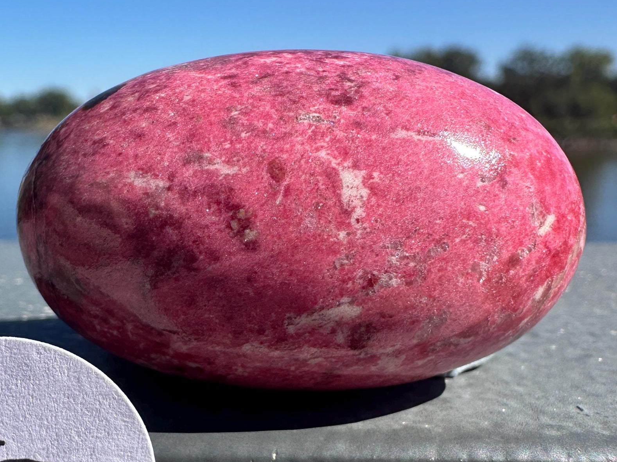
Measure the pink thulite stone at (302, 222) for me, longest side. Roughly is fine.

63 mm

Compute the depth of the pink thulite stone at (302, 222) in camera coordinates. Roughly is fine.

101 mm

